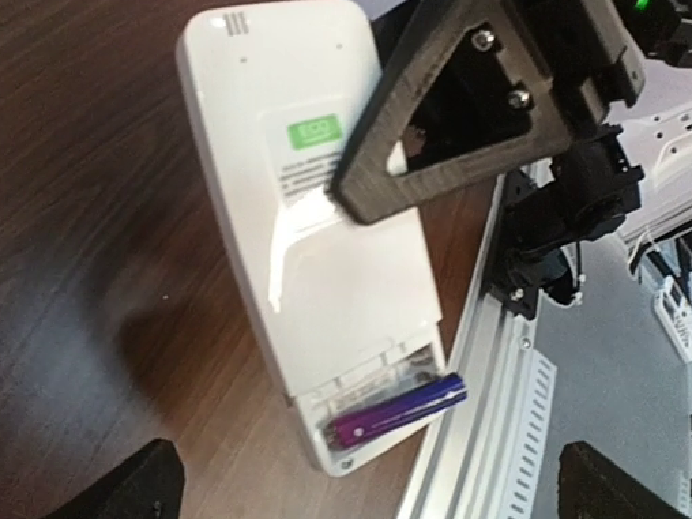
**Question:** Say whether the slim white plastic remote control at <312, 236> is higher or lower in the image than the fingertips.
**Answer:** higher

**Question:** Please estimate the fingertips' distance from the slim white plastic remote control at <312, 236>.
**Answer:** 59 mm

